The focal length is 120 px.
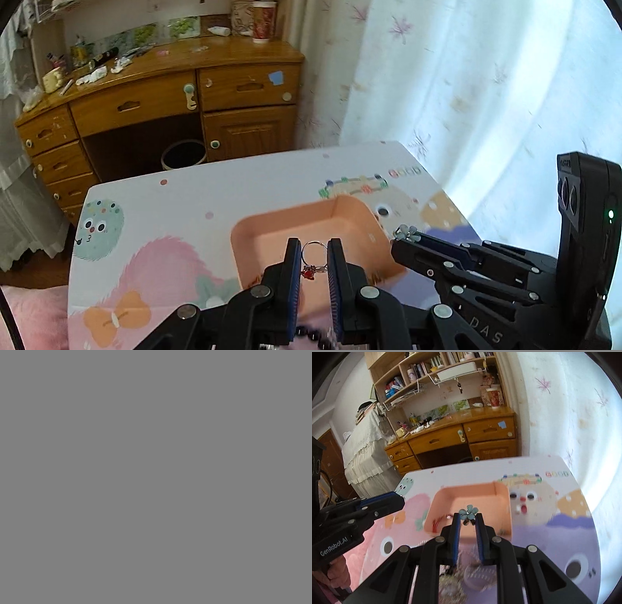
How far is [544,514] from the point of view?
21.5cm

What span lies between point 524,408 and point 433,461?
0.991 meters

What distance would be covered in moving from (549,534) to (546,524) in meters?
0.025

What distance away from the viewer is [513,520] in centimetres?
23.1

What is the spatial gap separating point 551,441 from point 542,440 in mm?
38

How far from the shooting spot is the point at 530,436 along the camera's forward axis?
38.8 centimetres

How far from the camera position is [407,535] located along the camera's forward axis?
27.2cm

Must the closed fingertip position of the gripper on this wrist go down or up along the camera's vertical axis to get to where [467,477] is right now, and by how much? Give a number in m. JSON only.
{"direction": "up", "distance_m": 0.062}

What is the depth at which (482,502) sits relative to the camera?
0.941 feet

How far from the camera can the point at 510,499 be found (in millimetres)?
270

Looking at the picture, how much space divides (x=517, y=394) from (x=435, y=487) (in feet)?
1.941

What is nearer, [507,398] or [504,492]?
[504,492]

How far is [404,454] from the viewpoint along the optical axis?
3.106 feet

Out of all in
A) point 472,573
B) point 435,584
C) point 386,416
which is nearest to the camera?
point 435,584

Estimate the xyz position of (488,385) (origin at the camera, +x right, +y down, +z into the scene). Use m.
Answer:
(0.188, -0.893, 0.767)

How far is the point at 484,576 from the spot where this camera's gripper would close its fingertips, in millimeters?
136

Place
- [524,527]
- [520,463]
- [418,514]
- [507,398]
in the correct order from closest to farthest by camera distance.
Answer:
[524,527], [418,514], [520,463], [507,398]

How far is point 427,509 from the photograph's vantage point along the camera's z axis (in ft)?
1.055

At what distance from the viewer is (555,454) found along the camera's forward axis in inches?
13.46

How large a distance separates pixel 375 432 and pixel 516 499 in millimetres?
1392

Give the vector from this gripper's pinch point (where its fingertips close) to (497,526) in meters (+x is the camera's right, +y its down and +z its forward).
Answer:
(0.061, 0.049, 0.104)

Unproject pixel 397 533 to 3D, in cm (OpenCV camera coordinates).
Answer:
(-20.7, 14.2, 28.4)

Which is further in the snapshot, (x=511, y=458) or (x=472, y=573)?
(x=511, y=458)

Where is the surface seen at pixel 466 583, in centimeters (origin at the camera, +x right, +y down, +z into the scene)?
(-0.2, 18.2, 16.3)

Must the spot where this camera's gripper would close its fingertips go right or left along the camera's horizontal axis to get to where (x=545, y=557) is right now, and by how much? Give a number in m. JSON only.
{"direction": "right", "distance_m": 0.049}

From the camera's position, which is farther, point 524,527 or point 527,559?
point 524,527

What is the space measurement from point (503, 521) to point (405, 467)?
3.652ft
